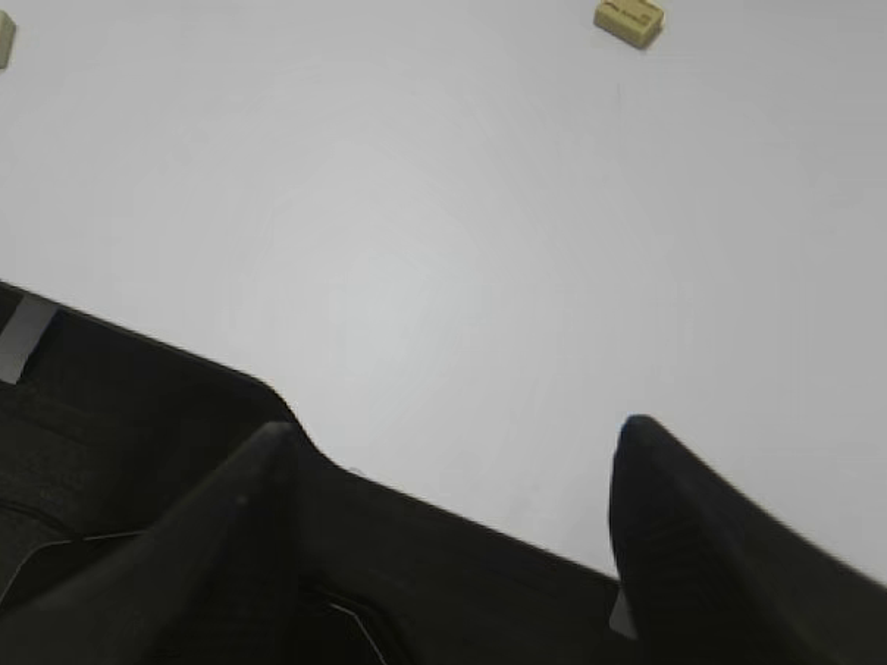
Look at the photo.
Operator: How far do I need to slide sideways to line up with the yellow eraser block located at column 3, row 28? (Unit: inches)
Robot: Something like 9.7 inches left.
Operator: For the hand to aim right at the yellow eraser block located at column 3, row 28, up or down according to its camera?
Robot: Up.
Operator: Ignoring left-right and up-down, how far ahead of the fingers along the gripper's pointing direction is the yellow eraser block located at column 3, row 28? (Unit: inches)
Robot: Around 13.4 inches to go.
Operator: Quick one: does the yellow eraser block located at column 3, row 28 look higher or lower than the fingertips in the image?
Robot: In the image, the yellow eraser block located at column 3, row 28 appears higher than the fingertips.
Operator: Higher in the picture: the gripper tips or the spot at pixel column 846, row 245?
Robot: In the picture, the spot at pixel column 846, row 245 appears higher than the gripper tips.
